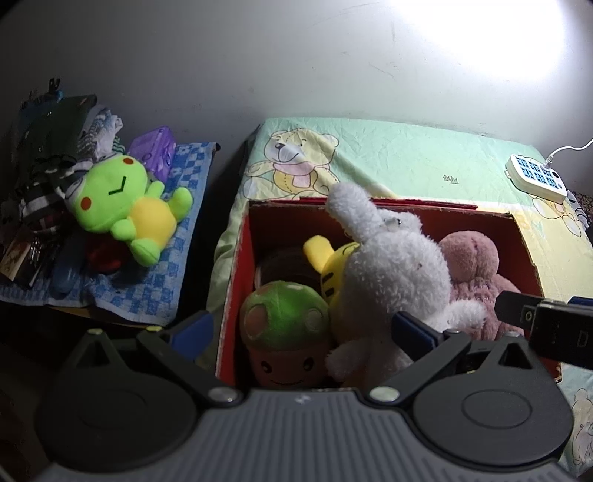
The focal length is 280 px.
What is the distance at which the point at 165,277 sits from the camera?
0.364m

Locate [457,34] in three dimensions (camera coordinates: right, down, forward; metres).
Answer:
(0.312, -0.436, 0.373)

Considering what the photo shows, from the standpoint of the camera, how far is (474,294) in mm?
186

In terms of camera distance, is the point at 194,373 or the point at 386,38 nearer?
the point at 194,373

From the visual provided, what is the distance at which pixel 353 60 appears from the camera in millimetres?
463

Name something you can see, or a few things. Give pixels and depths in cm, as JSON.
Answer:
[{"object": "green frog", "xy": [122, 204], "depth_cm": 31.8}, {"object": "red box", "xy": [237, 267], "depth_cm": 21.3}, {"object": "mushroom toy", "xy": [285, 315], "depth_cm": 18.6}, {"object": "blue cloth", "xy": [148, 289], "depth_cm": 35.1}]

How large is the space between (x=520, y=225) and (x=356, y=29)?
48.4cm

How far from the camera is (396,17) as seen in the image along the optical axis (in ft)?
1.219

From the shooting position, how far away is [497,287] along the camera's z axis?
18.6 centimetres

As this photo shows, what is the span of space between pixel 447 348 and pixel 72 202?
42.3cm

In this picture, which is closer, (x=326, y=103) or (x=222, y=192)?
(x=326, y=103)

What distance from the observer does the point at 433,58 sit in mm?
432

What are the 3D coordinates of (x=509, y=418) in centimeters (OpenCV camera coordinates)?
(4.6, 3.9, 4.1)

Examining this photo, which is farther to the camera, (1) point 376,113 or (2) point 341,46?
(1) point 376,113

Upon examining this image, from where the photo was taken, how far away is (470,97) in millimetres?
491

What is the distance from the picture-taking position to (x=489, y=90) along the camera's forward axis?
0.462m

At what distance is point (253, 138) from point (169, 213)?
33.6cm

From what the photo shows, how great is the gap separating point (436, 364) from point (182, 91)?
67.3 centimetres
